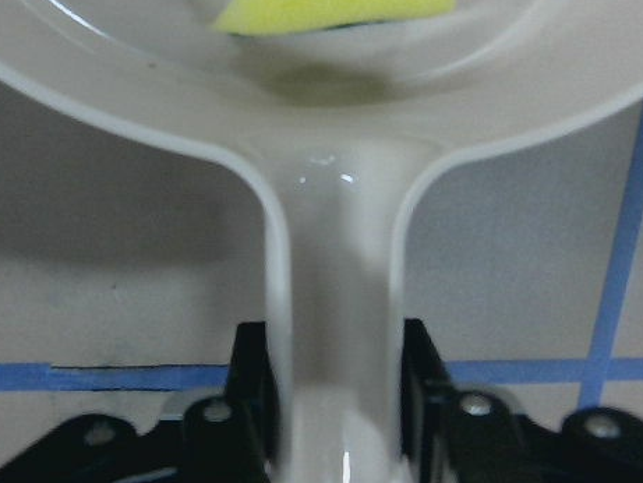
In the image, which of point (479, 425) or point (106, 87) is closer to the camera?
point (479, 425)

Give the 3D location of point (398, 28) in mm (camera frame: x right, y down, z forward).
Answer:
(21, -60, 181)

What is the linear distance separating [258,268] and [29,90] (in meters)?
0.100

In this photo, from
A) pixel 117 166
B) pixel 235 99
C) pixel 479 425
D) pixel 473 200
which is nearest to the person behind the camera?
pixel 479 425

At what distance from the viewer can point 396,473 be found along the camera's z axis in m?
0.140

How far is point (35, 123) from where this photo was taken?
0.185 meters

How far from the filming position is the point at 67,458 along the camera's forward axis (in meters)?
0.096

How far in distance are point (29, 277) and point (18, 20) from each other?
79 millimetres

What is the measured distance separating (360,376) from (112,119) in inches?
2.98

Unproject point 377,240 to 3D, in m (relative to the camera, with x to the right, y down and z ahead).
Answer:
(0.012, 0.000, 0.141)

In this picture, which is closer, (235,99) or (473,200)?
(235,99)

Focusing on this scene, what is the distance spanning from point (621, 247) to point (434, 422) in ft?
0.520

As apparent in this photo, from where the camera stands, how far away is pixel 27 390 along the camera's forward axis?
19.9cm

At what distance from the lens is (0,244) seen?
7.42 inches

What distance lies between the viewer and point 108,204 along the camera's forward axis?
0.640 ft

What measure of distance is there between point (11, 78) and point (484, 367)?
0.183 m

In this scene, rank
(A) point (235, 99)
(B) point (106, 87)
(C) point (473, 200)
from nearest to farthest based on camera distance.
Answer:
1. (B) point (106, 87)
2. (A) point (235, 99)
3. (C) point (473, 200)

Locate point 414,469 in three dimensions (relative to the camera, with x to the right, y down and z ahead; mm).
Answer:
(18, 45, 129)

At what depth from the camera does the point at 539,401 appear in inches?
9.71

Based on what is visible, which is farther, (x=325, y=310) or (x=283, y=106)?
(x=283, y=106)

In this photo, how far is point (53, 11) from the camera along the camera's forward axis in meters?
0.160

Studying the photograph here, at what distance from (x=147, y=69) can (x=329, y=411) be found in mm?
99

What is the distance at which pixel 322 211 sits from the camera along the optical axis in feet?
0.466
